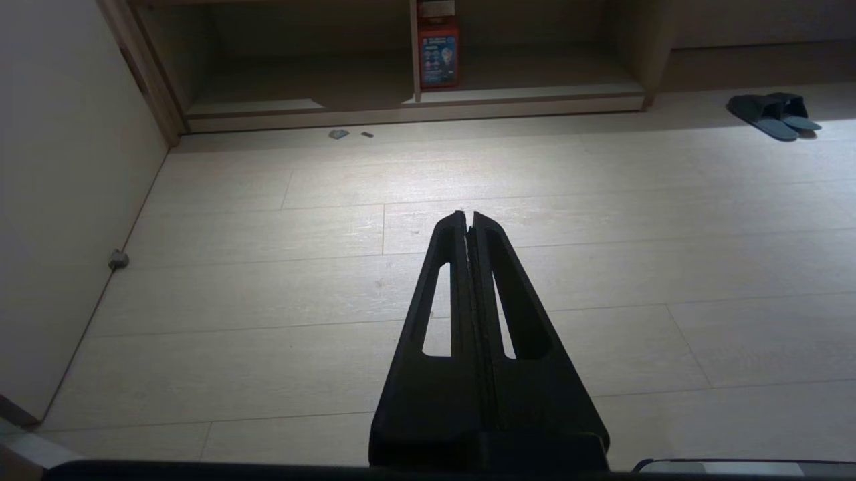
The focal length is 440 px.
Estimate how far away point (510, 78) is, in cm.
157.9
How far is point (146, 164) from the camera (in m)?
1.271
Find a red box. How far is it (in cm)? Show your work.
Position in the image: (438, 29)
Endpoints: (419, 53), (458, 51)
Apparent size = sqrt((458 - 419)**2 + (53 - 51)**2) = 39 px
Real size ~ 13.1 cm
Distance from the camera = focal length * real size / apparent size = 440 * 13.1 / 39 = 147.8 cm
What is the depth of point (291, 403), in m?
0.795
